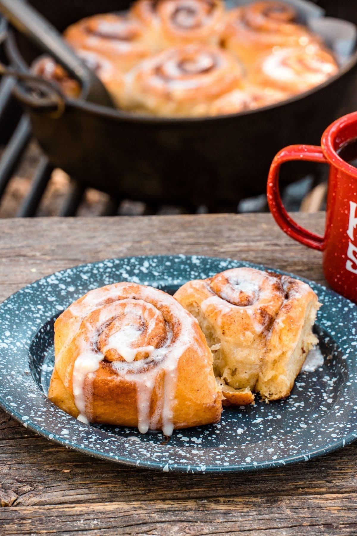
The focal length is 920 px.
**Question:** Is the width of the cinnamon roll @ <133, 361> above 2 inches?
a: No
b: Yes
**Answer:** b

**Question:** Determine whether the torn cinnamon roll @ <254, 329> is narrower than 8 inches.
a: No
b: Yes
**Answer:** b

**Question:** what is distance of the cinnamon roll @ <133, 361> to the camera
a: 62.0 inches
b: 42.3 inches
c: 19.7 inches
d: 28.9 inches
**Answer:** c

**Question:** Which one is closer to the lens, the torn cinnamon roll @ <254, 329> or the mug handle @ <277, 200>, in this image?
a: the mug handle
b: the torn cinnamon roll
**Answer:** b

